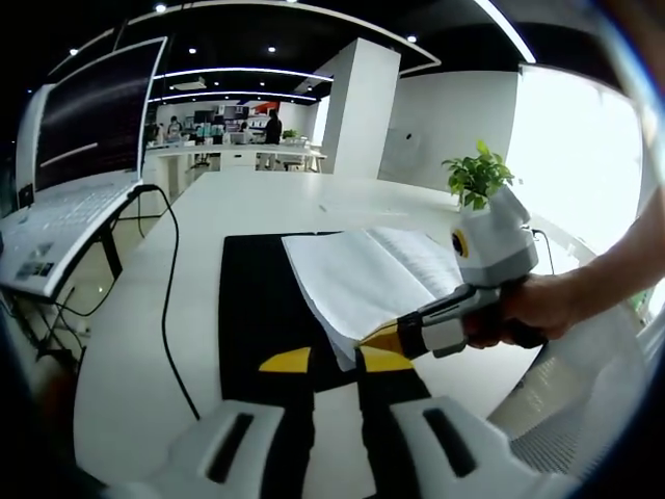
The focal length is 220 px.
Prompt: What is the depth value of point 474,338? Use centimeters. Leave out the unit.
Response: 14.1

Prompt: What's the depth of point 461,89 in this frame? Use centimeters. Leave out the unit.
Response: 217.6

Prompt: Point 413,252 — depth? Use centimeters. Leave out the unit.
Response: 43.1

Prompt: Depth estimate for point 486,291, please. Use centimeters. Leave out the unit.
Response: 13.5

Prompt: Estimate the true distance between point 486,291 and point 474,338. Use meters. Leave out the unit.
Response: 0.040

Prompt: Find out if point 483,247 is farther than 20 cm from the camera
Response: No

